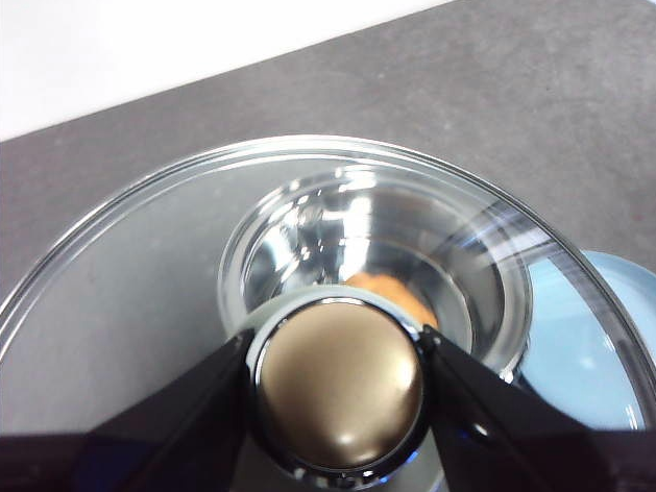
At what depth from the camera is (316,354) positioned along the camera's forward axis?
0.107 meters

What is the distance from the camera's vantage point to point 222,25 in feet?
2.331

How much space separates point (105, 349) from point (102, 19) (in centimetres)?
58.2

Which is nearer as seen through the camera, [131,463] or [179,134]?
[131,463]

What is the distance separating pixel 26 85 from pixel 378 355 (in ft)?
2.309

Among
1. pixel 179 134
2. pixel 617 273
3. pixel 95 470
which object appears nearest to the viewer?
pixel 95 470

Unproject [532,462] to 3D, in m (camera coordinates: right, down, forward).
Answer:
(0.032, 0.034, 0.074)

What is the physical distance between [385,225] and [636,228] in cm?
49.8

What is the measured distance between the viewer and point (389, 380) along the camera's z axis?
0.105 m

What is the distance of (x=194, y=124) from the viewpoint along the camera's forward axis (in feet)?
2.243

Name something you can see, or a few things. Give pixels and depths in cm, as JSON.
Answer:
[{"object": "lid", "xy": [151, 267], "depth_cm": 18.7}]

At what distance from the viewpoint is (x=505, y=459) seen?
3.26 inches

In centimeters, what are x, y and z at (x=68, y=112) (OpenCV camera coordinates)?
(-37.0, -19.1, 68.6)

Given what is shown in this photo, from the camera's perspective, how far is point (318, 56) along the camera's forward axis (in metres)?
0.780

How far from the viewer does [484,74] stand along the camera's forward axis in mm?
741

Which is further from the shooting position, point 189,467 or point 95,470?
point 189,467

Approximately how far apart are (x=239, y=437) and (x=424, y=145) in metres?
0.581

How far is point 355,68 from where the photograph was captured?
2.483 ft
